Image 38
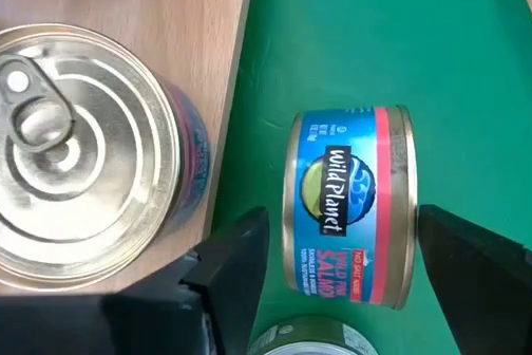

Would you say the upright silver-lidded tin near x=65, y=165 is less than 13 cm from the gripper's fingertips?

Yes

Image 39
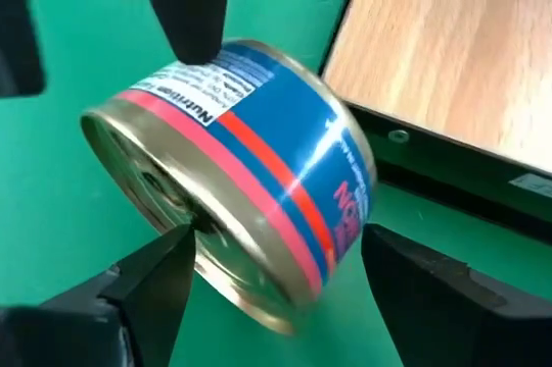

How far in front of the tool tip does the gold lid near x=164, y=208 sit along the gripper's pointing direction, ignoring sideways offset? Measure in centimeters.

1.7 cm

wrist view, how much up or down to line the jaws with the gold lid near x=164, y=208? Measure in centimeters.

0.4 cm up

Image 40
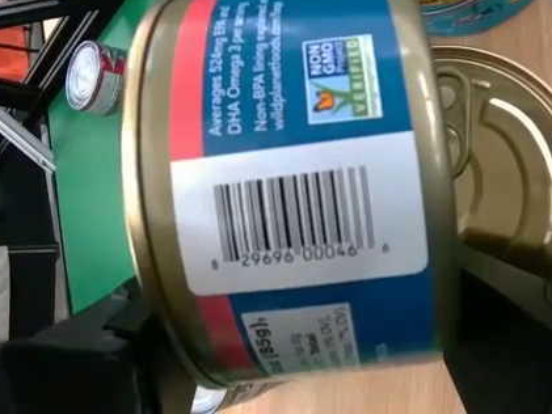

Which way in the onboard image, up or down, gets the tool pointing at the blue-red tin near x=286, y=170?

Up

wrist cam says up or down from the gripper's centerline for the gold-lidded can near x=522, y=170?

Up

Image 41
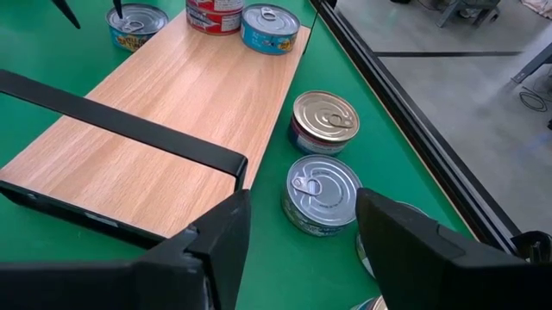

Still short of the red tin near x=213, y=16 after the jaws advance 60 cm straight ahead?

No

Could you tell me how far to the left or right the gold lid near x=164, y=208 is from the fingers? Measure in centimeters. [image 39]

4.2 cm to the left

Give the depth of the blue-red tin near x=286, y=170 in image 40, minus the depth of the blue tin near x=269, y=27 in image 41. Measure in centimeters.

-32.7 cm

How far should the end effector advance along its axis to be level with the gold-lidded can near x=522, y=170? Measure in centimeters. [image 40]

0.9 cm

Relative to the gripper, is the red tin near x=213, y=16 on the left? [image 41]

Yes

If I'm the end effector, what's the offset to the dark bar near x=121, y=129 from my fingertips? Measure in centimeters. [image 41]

7.6 cm to the left, 2.4 cm up, 2.0 cm forward

